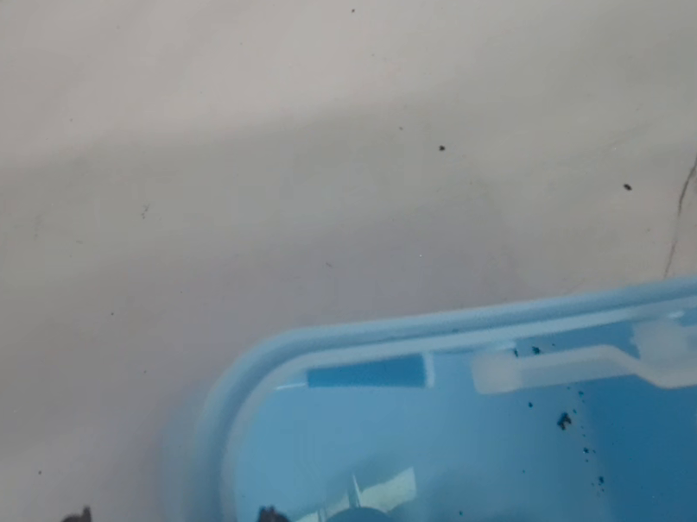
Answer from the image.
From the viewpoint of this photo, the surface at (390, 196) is 21 centimeters away.
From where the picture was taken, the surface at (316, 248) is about 19 centimeters away.
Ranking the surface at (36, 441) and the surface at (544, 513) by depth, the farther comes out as the surface at (544, 513).
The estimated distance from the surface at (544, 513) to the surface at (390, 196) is 10 centimeters.
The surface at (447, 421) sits 20 centimeters from the camera.
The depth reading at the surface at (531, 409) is 21 centimeters.
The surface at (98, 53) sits 17 centimeters from the camera.
